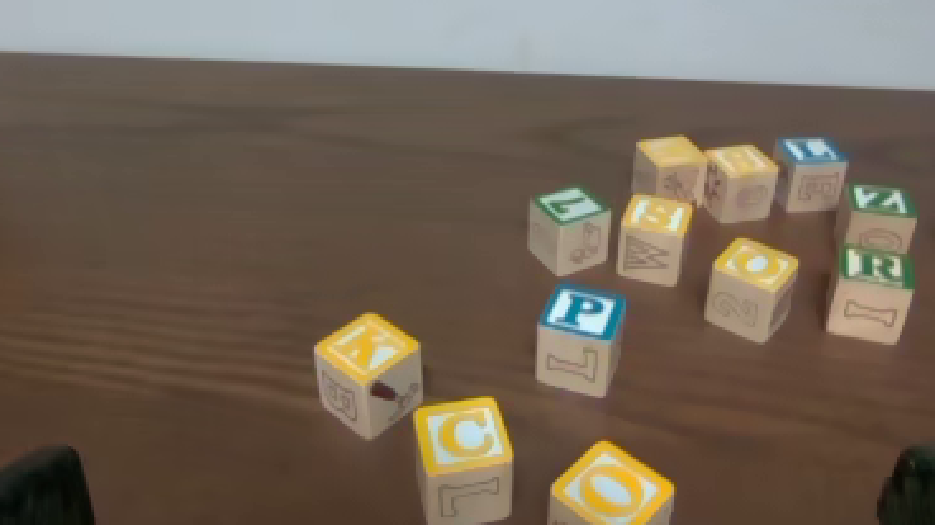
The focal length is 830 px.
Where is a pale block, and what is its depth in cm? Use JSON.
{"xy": [464, 447], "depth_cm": 27.4}
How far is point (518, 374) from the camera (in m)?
0.35
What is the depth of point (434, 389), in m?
0.34
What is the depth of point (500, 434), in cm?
27.8
